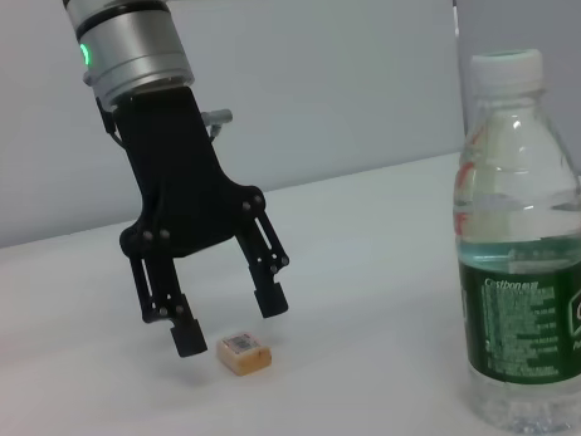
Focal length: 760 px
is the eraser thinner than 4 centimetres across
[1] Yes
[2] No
[1] Yes

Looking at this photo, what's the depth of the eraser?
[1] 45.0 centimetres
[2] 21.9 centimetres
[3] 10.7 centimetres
[1] 45.0 centimetres

